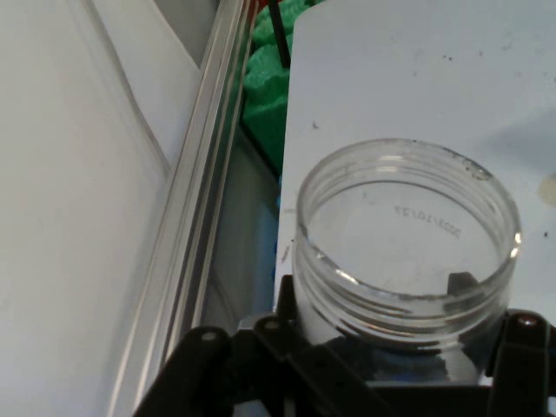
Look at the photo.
<question>In this image, is the spot at (x=124, y=294) over 10 inches away from the camera?</question>
<answer>Yes.</answer>
<question>Estimate depth: the spot at (x=84, y=36).</question>
<answer>About 26.3 inches.</answer>
<question>How far is the spot at (x=10, y=349) from me, looking through this camera?</question>
<answer>About 18.2 inches.</answer>
<question>the depth at the spot at (x=43, y=308)?</question>
<answer>About 19.9 inches.</answer>
<question>Depth reading at the spot at (x=179, y=16)?</question>
<answer>About 36.1 inches.</answer>
<question>Estimate the camera's range to the spot at (x=78, y=322).</question>
<answer>About 21.1 inches.</answer>
